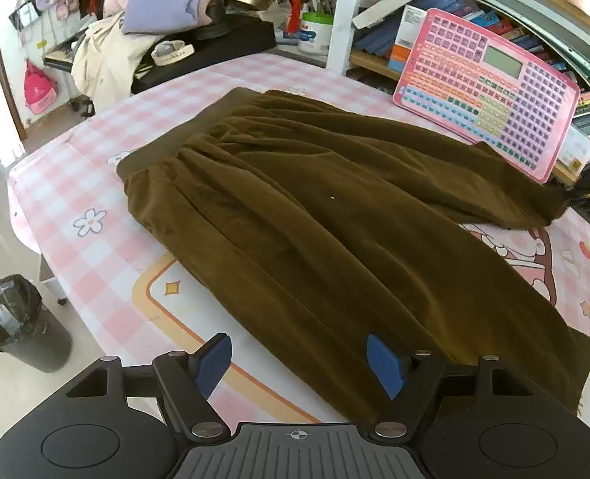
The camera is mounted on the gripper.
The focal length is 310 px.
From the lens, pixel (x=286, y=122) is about 12.9 in away.
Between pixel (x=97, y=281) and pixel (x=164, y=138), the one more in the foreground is pixel (x=97, y=281).
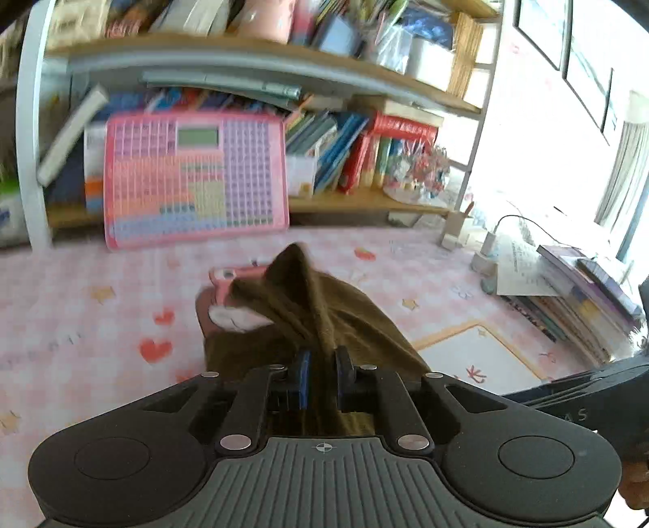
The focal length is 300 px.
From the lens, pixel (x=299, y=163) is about 21.7 in away.
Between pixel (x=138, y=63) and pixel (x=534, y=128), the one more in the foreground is pixel (x=138, y=63).
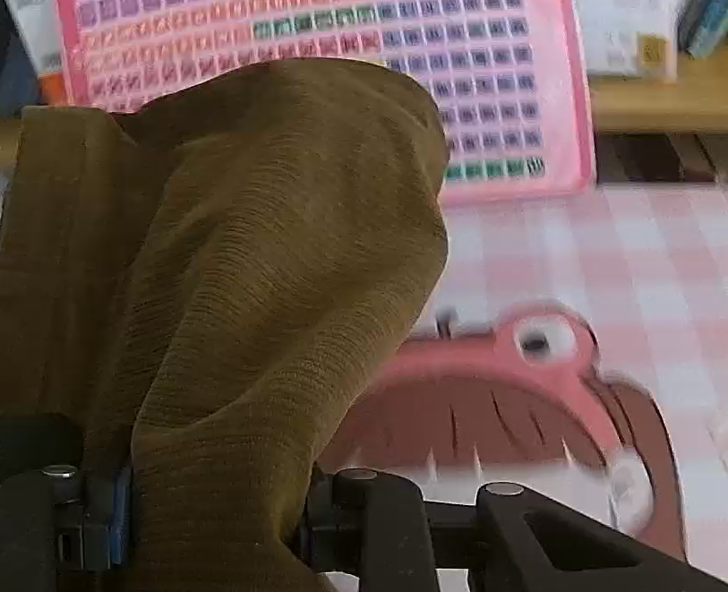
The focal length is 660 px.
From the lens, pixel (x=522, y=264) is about 13.6 in away.
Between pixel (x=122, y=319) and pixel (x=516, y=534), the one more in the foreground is pixel (x=516, y=534).
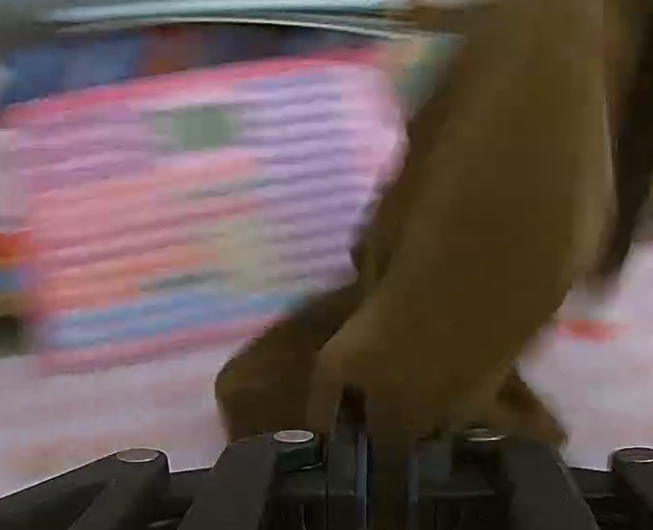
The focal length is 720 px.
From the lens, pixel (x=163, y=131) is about 21.8 in away.
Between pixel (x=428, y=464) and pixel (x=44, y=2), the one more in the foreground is pixel (x=428, y=464).
